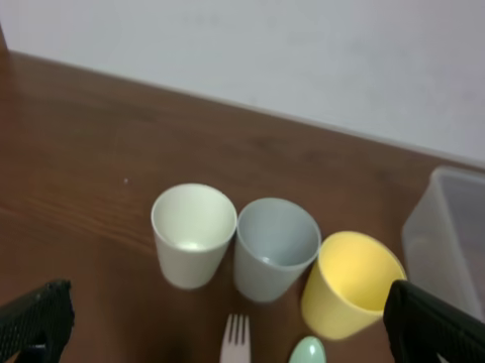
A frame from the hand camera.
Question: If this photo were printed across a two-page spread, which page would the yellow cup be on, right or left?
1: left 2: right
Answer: 2

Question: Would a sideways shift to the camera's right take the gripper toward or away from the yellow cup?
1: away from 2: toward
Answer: 2

